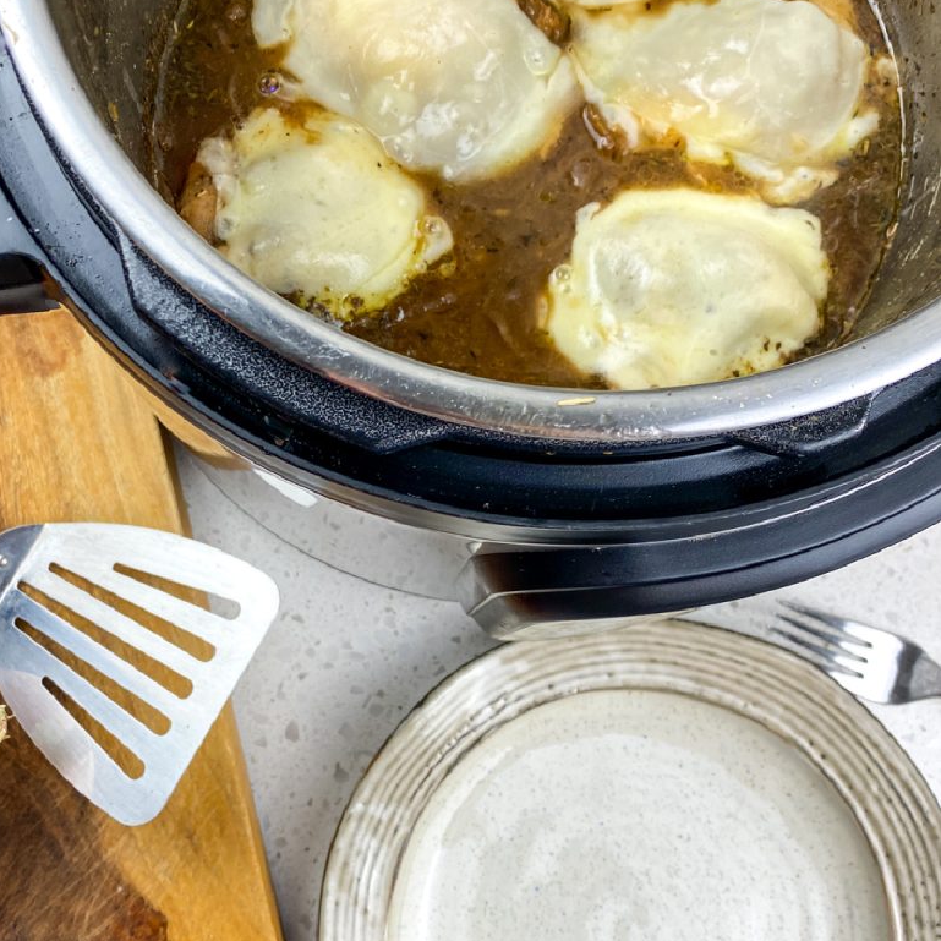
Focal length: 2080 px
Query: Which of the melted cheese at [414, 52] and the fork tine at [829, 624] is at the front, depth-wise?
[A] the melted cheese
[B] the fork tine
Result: A
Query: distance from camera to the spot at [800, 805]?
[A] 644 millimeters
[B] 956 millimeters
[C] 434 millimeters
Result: A
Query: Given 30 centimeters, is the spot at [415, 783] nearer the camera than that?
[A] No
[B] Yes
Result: A
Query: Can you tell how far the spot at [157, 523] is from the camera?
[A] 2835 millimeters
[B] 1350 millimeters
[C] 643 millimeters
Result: C
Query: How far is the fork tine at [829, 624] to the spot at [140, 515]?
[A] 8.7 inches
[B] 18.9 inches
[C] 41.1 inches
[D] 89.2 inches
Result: A
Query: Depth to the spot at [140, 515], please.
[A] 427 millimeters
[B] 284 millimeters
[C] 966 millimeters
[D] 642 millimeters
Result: D
